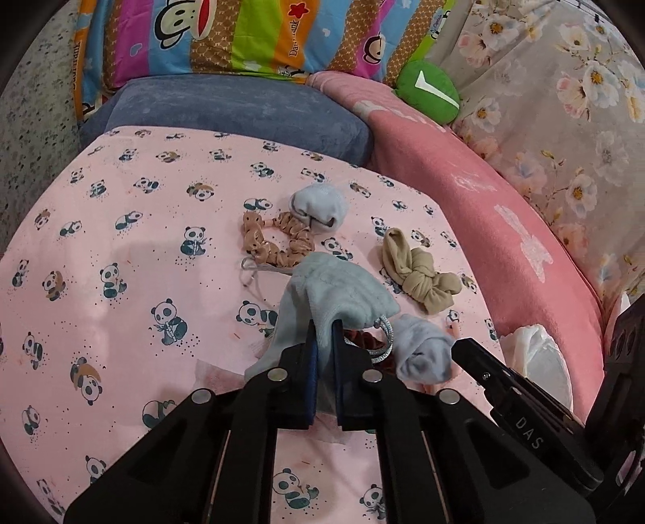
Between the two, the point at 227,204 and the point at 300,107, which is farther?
the point at 300,107

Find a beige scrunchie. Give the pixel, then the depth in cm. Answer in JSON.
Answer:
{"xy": [278, 242], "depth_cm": 24.2}

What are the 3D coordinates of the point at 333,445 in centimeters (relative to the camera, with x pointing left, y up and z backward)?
(-0.4, -13.2, -14.6)

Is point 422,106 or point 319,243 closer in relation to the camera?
point 319,243

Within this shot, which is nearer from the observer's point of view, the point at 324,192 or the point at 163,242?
the point at 163,242

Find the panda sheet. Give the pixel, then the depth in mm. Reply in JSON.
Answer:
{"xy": [121, 242], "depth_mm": 173}

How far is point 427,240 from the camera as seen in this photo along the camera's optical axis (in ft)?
1.14

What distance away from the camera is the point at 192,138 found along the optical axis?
306mm

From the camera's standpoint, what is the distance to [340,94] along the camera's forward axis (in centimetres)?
69.8

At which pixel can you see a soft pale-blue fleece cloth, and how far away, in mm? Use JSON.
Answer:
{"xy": [339, 294], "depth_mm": 114}

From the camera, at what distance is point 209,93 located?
1.477 ft

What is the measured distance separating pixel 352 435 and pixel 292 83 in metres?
1.00

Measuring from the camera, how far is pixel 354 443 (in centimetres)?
15.0

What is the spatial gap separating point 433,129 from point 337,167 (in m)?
0.59

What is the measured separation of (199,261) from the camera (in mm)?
197

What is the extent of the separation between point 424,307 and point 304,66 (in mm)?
927

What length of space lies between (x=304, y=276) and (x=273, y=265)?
0.10 meters

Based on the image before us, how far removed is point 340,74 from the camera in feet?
2.52

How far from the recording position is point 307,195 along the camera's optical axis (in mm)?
236

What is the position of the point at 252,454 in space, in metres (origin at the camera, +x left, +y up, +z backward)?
(0.018, -0.045, -0.044)
